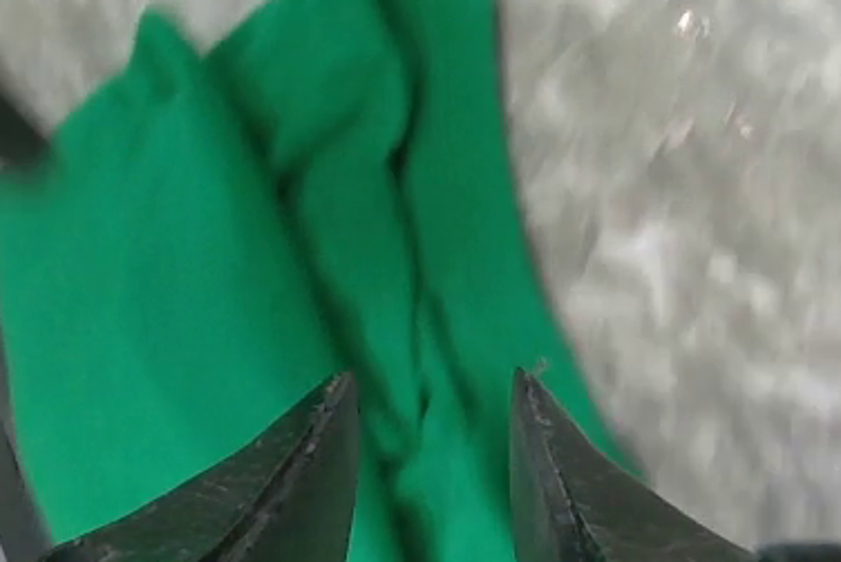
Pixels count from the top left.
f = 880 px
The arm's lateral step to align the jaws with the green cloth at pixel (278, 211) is 0.050 m to the left.
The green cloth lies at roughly 0.261 m from the camera.
